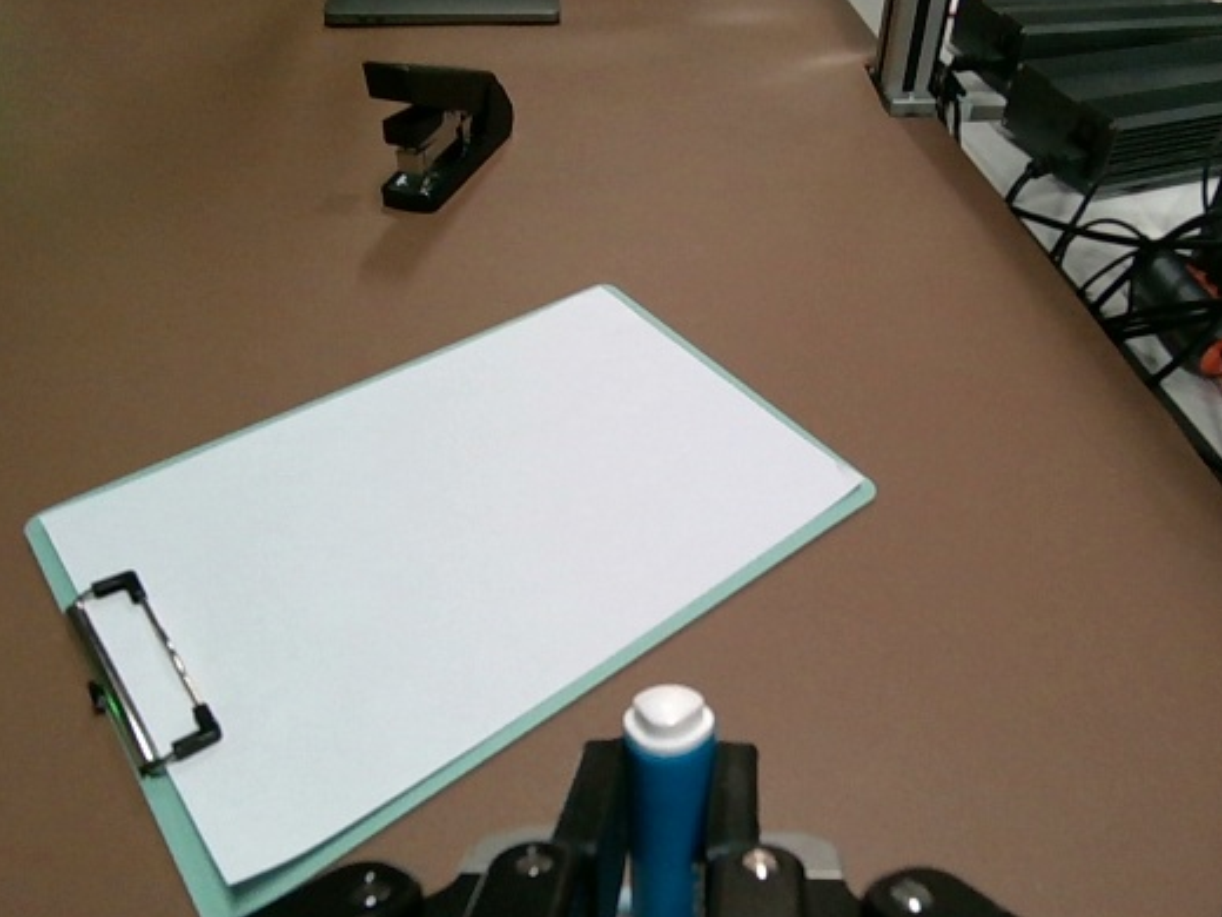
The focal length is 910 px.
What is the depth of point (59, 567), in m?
0.373
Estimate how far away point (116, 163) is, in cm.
61.9
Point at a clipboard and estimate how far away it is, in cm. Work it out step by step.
Pixel: (435, 565)
Edges: (113, 729), (767, 402)
Size in the image = sqrt((767 - 113)^2 + (729 - 402)^2) = 731 px
Real size: about 30.9 cm
Depth = focal length * real size / size in the image = 910 * 30.9 / 731 = 38.5 cm
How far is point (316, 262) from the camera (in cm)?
54.6
